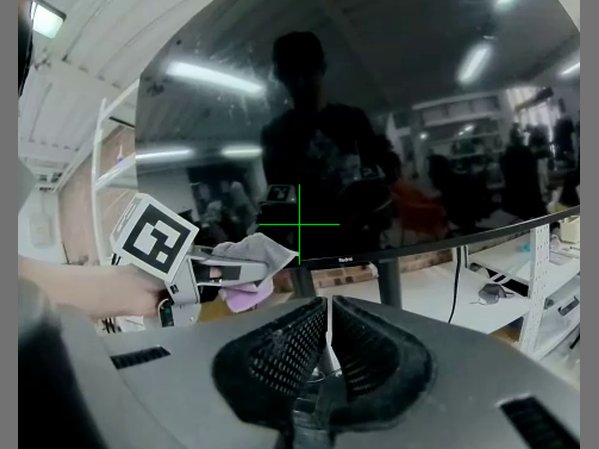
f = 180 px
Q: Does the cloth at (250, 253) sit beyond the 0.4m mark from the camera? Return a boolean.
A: false
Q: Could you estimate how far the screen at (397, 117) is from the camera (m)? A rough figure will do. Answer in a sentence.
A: Relative to the camera, the screen at (397, 117) sits at a depth of 0.19m.
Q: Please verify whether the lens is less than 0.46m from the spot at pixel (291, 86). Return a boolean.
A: true
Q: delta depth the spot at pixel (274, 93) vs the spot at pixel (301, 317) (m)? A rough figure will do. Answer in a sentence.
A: Along the viewing axis, the spot at pixel (274, 93) lies beyond the spot at pixel (301, 317) by 0.16m.
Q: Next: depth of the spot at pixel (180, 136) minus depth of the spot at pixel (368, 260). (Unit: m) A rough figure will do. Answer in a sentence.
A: The distance from the camera to the spot at pixel (180, 136) exceeds that to the spot at pixel (368, 260) by 0.12m.
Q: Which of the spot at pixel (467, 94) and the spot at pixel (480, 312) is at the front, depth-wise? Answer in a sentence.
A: Comparing how far the spot at pixel (467, 94) and the spot at pixel (480, 312) are from the camera, the nearer is the spot at pixel (467, 94).
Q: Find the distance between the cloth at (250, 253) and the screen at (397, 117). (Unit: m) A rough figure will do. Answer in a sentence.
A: Measured point to point, the cloth at (250, 253) and the screen at (397, 117) are 0.28m apart.
